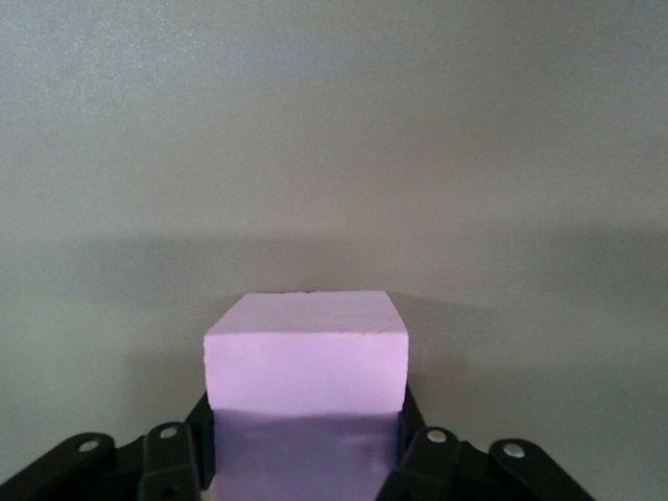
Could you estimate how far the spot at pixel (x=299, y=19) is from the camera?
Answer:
about 0.152 m
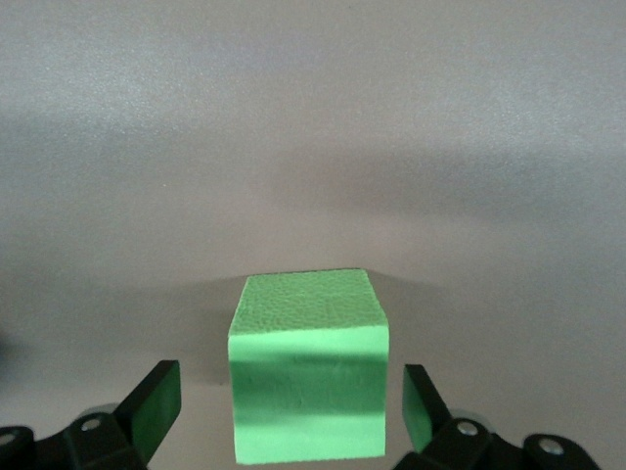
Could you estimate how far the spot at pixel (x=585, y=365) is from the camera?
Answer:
about 0.211 m
